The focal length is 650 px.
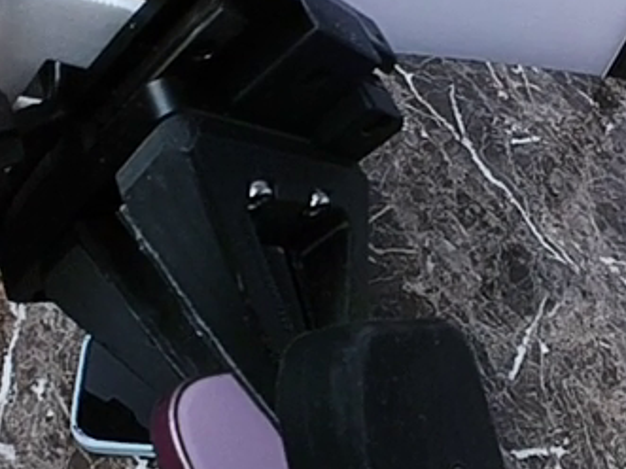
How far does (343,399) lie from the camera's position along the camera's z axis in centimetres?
8.8

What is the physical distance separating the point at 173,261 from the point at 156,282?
11 mm

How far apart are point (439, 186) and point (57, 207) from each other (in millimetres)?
412

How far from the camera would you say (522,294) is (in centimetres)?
45.1

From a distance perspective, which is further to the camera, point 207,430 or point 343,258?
point 343,258

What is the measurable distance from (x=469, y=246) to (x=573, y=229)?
0.362ft

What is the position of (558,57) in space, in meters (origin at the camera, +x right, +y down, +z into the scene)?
(0.307, -0.228, 0.761)

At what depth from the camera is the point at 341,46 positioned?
5.09 inches

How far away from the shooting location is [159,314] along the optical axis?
0.411 feet

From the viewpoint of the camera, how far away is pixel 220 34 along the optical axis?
122 millimetres

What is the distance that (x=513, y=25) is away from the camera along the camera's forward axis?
0.708 metres

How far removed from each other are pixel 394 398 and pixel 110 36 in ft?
0.290

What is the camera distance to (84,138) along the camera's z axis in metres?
0.129

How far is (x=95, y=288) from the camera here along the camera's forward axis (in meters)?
0.128

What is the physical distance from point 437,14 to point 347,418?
66.1 cm

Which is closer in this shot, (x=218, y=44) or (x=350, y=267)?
(x=218, y=44)

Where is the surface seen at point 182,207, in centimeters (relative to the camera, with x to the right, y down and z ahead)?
(-2.3, -0.5, 11.5)

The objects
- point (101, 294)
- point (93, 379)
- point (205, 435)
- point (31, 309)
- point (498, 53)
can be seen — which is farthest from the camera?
point (498, 53)

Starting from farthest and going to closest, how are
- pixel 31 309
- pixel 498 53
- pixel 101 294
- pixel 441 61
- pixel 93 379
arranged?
pixel 498 53
pixel 441 61
pixel 31 309
pixel 93 379
pixel 101 294

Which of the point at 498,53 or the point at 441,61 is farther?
the point at 498,53

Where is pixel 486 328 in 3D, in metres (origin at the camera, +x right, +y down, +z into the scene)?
(0.117, 0.063, 0.424)

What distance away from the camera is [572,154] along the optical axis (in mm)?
590
